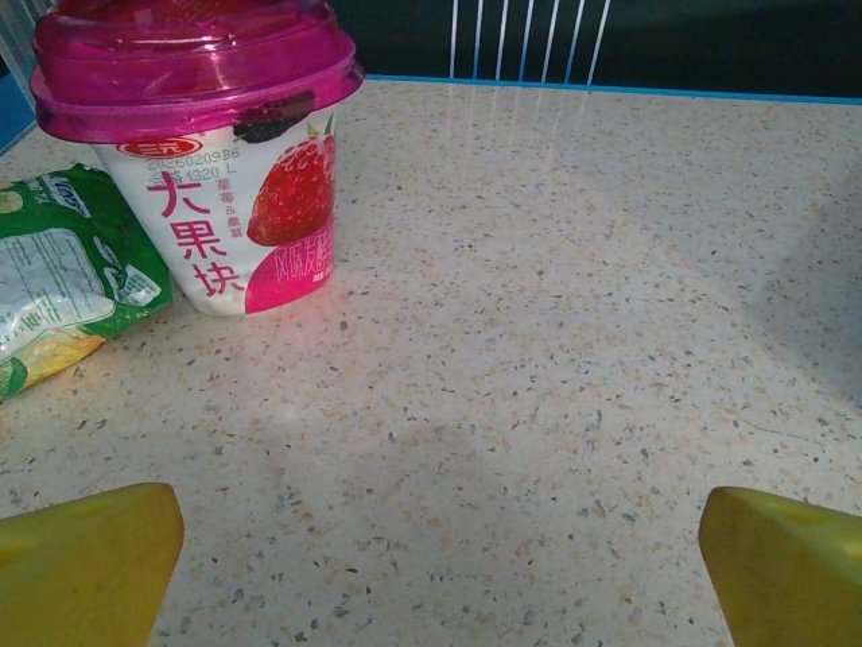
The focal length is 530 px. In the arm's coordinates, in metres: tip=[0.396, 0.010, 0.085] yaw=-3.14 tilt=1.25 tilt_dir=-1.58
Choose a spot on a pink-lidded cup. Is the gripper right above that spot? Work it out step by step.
Pink-lidded cup: at (205, 101)
Going straight down, the gripper lands at: (425, 629)
Error right in the picture ≈ -0.067 m
Error up in the picture ≈ 0.104 m
Picture right, in the arm's axes = (cos(yaw), sin(yaw)) = (cos(-3.14), sin(-3.14)) = (-1.000, -0.002)
Picture up, in the arm's axes = (-sin(yaw), cos(yaw)) = (0.002, -1.000)
Move = error right * picture right + error up * picture up = -0.067 * (-1.000, -0.002) + 0.104 * (0.002, -1.000) = (0.067, -0.104) m
New position = tip + move = (0.396, 0.010) + (0.067, -0.104) = (0.463, -0.094) m
Distance to move = sqrt(0.067^2 + (-0.104)^2) = 0.124 m
Lined up (within 0.02 m)? 0.124 >= 0.02, so no
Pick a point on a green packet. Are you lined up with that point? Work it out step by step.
Green packet: at (82, 270)
Going straight down, the gripper lands at: (425, 629)
Error right in the picture ≈ -0.136 m
Error up in the picture ≈ 0.110 m
Picture right, in the arm's axes = (cos(yaw), sin(yaw)) = (cos(-3.14), sin(-3.14)) = (-1.000, -0.002)
Picture up, in the arm's axes = (-sin(yaw), cos(yaw)) = (0.002, -1.000)
Move = error right * picture right + error up * picture up = -0.136 * (-1.000, -0.002) + 0.110 * (0.002, -1.000) = (0.136, -0.110) m
New position = tip + move = (0.396, 0.010) + (0.136, -0.110) = (0.532, -0.100) m
Distance to move = sqrt(0.136^2 + (-0.110)^2) = 0.175 m
Lined up (within 0.02 m)? 0.175 >= 0.02, so no
